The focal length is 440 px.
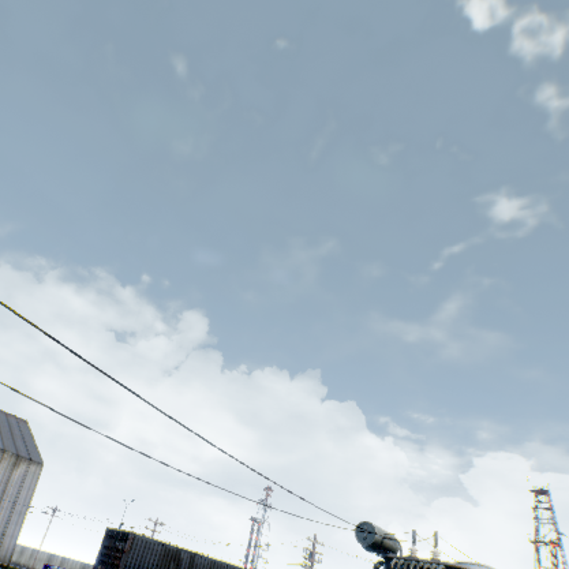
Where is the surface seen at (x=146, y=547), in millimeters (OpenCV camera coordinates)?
(-7902, 15075, 22439)

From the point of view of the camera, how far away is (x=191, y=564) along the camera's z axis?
2437 cm

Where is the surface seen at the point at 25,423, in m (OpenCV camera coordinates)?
(-32.89, 17.70, 49.79)

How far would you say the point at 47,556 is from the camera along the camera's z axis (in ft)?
198

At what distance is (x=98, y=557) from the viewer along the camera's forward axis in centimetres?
2230

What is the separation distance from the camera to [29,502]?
1507 inches

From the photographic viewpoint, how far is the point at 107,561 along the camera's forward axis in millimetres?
21704

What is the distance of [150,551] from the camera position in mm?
22552

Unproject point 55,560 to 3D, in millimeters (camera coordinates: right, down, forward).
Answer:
(-35168, 42303, 58374)

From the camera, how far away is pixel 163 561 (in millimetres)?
22951

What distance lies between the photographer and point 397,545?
1523 centimetres

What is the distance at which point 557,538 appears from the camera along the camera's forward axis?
8100cm
